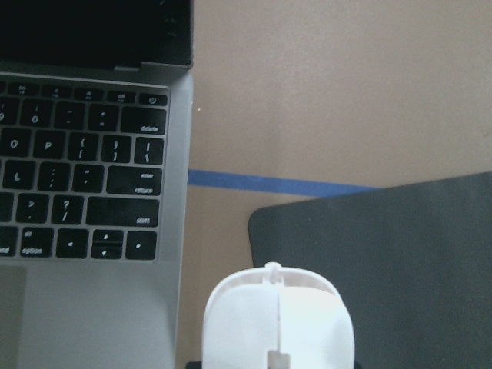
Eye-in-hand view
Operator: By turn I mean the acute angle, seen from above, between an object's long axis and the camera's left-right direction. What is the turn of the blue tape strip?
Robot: 4°
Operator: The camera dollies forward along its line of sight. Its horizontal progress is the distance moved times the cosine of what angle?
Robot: 79°
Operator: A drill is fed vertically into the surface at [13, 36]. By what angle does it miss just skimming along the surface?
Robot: 1°
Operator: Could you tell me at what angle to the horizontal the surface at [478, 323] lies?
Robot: 0°
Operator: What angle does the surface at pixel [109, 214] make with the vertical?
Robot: 89°
